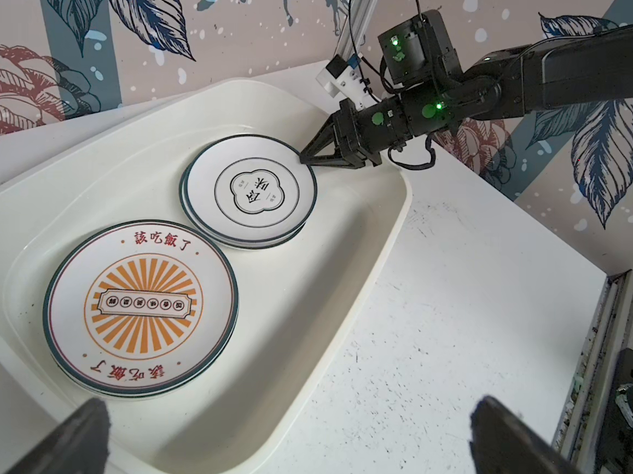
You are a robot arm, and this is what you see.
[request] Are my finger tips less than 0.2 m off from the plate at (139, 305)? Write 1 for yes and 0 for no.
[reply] 0
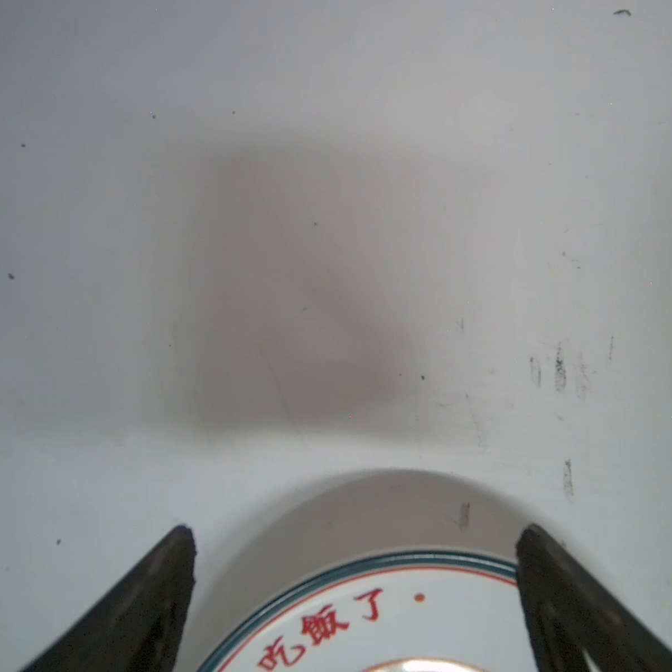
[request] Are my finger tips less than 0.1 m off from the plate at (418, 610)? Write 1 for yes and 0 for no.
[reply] 1
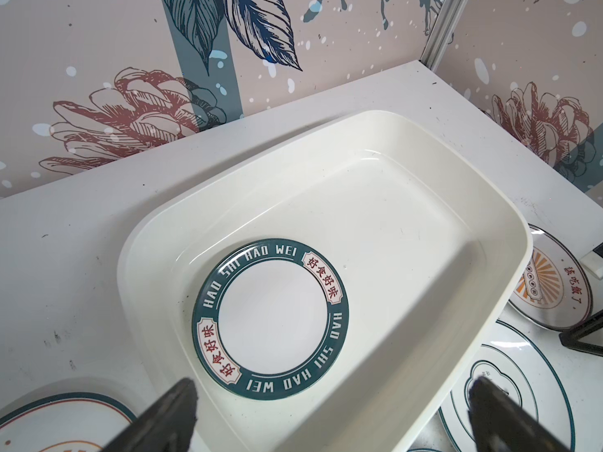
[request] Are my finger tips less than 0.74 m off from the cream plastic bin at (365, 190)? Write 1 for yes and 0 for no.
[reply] 1
